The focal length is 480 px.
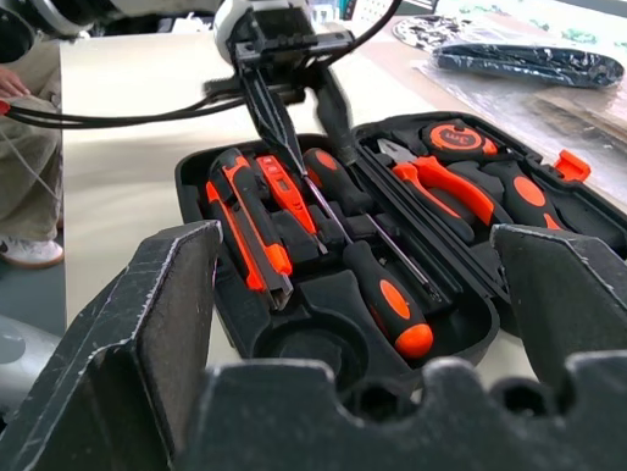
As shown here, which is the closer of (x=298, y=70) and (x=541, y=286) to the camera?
(x=541, y=286)

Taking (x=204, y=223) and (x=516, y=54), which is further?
(x=516, y=54)

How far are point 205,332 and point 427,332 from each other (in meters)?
0.19

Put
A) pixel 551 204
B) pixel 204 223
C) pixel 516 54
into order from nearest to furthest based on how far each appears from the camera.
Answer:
pixel 204 223
pixel 551 204
pixel 516 54

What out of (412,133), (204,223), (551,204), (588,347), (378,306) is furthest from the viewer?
(412,133)

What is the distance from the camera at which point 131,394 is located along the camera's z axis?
62 mm

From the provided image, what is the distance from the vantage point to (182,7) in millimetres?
326

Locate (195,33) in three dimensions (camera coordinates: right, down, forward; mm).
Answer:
(-176, -304, 720)

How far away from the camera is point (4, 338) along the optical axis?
41.9cm

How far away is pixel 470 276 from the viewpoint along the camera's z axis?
11.24 inches

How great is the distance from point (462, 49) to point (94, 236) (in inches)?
19.43

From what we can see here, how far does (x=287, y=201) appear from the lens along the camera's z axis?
1.127 ft

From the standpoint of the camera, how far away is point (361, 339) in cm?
25.3

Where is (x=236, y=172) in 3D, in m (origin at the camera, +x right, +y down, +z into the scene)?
(-0.057, -0.047, 0.358)

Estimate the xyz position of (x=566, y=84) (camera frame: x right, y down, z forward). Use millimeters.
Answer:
(302, -180, 561)

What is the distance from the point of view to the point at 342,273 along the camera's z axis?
289mm

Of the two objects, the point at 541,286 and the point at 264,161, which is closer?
the point at 541,286

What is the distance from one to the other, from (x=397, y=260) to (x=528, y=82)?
1.333 ft

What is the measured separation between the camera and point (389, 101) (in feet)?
1.82

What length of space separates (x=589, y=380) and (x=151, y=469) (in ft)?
0.19

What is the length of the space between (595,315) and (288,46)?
25.1 centimetres

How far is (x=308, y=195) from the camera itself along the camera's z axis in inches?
13.97

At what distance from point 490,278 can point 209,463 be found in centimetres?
26.9
